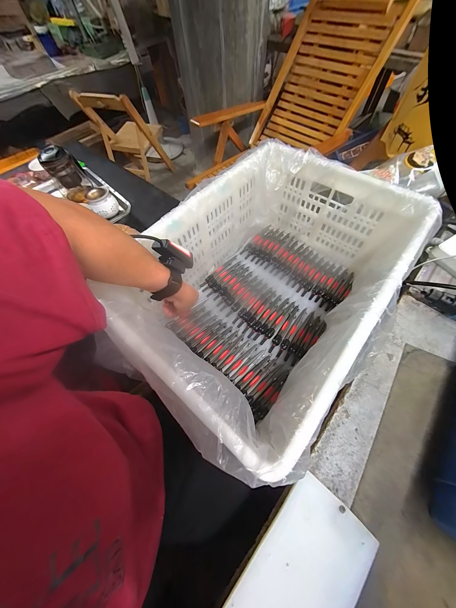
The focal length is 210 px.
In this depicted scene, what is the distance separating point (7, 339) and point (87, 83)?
2.131m

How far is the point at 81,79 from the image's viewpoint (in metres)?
1.345

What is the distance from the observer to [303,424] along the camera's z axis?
0.207m

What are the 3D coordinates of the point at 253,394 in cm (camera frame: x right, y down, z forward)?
(4.8, 17.0, 39.5)

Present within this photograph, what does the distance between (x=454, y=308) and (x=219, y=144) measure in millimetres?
1178

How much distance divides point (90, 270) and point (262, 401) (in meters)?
0.344

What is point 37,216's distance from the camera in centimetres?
17.1

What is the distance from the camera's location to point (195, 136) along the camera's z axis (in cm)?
141.7

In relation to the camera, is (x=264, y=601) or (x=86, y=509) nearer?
(x=86, y=509)

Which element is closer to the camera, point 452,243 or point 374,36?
point 452,243

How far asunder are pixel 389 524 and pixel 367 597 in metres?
0.067

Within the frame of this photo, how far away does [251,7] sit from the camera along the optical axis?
0.895 meters

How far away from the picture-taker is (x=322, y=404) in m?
0.214

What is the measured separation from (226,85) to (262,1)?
0.978 feet

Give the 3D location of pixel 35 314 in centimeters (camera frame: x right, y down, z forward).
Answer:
(-14.1, 0.7, 15.4)

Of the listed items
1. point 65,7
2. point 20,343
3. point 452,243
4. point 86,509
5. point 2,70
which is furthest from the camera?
point 65,7

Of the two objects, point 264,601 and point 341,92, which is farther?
point 341,92

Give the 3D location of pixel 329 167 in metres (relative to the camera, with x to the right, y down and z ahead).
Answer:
(0.198, -0.266, 0.411)

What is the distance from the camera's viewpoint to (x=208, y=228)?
1.453 feet

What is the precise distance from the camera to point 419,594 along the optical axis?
21.2cm

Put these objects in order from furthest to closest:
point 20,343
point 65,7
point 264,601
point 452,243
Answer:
point 65,7 > point 452,243 > point 264,601 > point 20,343

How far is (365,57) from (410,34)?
0.288m

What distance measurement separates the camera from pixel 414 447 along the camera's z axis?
267 millimetres
